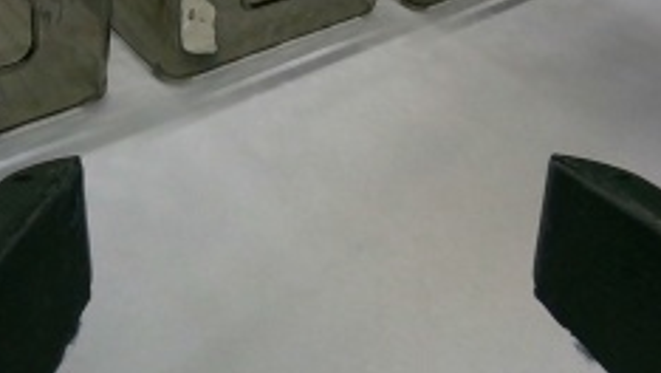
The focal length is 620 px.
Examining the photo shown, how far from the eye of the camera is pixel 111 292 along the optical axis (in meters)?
0.190

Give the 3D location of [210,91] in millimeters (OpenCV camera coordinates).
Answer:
(-54, -42, 270)

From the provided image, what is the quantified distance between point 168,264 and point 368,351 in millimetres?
72

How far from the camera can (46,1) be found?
192 mm

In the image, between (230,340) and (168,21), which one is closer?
(230,340)

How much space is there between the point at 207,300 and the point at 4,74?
4.14 inches

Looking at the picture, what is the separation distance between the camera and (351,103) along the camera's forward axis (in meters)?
0.293

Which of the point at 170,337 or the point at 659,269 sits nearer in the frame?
the point at 659,269

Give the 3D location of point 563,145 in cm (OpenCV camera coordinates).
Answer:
(11.5, -2.1, 31.9)

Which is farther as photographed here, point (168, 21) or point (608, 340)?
point (168, 21)

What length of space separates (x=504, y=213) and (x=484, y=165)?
29mm

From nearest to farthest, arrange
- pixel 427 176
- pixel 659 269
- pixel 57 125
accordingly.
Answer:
pixel 659 269, pixel 57 125, pixel 427 176

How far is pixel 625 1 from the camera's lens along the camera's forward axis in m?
0.473

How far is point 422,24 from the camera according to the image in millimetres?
365

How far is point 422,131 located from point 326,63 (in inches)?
2.37

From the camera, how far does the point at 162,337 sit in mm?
186

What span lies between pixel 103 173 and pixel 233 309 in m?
0.072

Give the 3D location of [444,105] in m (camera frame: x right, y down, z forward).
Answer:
(0.056, -0.041, 0.313)

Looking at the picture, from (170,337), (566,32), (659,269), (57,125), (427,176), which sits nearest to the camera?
(659,269)

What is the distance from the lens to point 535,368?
220mm

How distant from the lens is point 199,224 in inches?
8.61

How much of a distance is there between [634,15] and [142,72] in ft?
1.205

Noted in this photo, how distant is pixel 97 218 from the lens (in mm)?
207
